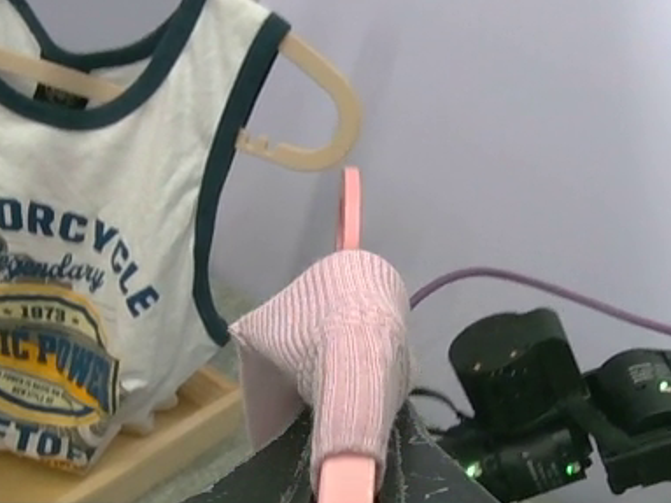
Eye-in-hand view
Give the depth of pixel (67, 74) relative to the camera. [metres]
0.531
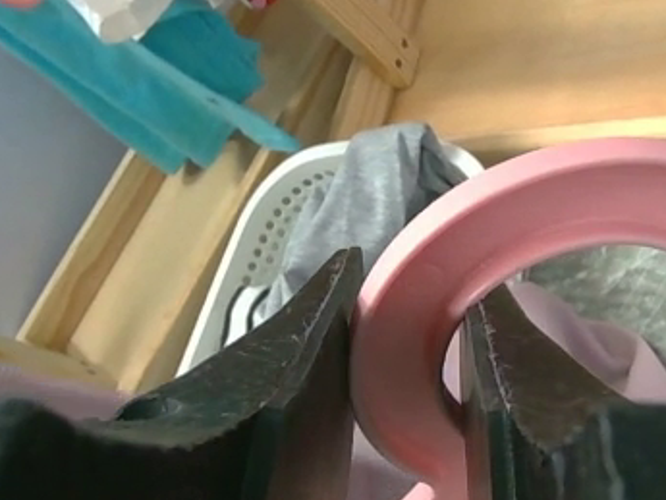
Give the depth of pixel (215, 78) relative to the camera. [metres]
0.614
